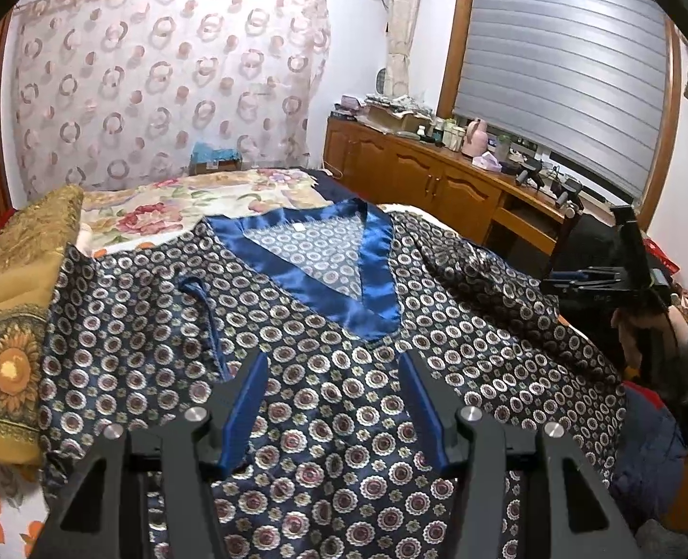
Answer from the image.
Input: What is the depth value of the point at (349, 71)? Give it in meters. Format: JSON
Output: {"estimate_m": 1.934}
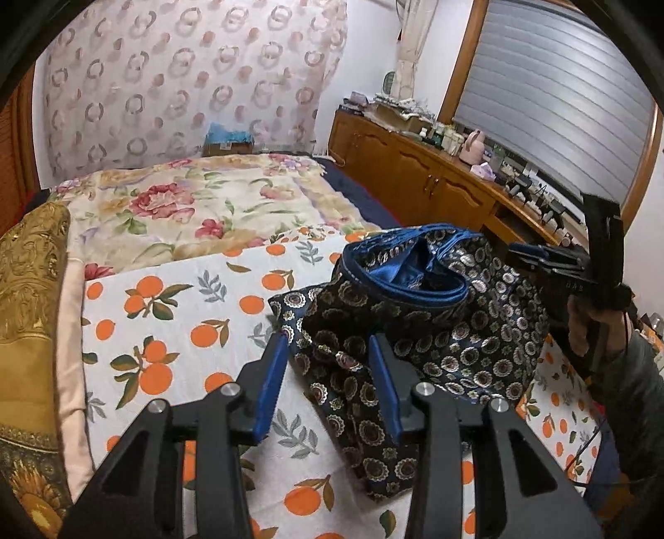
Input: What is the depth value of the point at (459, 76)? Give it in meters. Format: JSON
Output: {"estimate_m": 1.246}
